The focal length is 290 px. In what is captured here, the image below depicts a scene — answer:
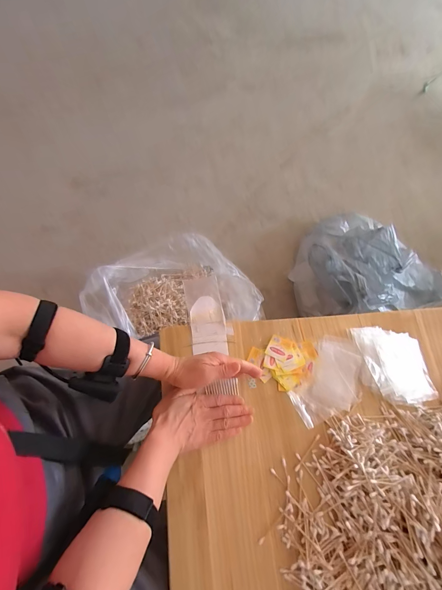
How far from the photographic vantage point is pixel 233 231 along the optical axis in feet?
4.428

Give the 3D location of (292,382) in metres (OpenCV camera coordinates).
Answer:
(0.121, 0.151, 0.482)

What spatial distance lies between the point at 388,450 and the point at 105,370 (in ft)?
1.442

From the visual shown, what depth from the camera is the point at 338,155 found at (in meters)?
1.426

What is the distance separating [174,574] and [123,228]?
1470 millimetres

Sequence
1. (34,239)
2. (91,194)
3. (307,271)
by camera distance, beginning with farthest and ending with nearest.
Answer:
(91,194)
(34,239)
(307,271)

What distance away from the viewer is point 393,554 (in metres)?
0.364

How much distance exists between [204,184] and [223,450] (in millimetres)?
1354

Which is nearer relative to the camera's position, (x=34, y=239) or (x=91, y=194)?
(x=34, y=239)

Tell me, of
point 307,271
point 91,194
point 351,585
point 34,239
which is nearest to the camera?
point 351,585

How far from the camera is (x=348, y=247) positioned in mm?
1045

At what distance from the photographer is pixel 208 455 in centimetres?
42.1

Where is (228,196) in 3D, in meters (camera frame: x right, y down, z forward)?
(0.033, -0.501, 1.529)

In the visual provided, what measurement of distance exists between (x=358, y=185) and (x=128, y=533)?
1523 mm

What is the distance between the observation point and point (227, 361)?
42.5 cm

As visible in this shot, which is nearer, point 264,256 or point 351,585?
point 351,585

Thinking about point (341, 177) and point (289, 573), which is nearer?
point (289, 573)

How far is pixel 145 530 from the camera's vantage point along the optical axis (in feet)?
0.934

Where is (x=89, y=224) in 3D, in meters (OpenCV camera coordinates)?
(-0.686, -0.361, 1.484)

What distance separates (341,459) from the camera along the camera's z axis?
427mm

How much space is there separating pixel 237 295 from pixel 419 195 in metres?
1.119

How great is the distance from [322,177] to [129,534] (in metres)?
1.558

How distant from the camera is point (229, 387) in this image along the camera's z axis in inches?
18.49
